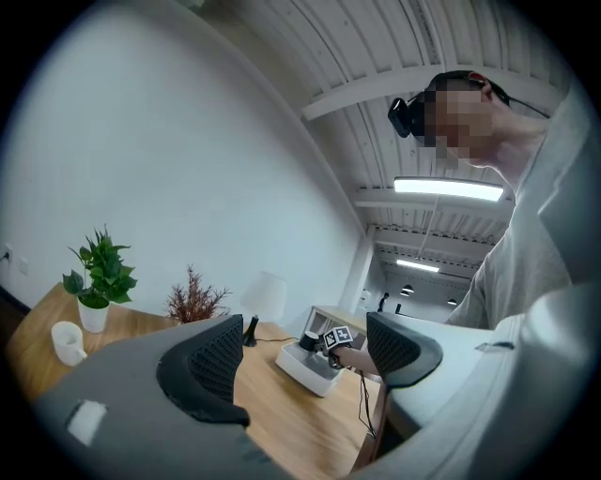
### Is the camera closer to pixel (383, 232) than to pixel (366, 153)?
A) Yes
B) No
B

### Depth-wise, pixel (287, 217) or pixel (414, 258): which comes first?
A) pixel (287, 217)
B) pixel (414, 258)
A

### camera to pixel (277, 352) distance pls
A) 13 cm
B) 60 cm
C) 28 cm
B

### what depth is pixel (303, 282) at
A) 261 cm
B) 522 cm
C) 184 cm
D) 369 cm
C

### Quick one: depth of pixel (362, 242)?
A) 511 cm
B) 318 cm
B

### Please give distance of pixel (366, 153) from pixel (277, 352).
A) 379 cm
B) 222 cm
B

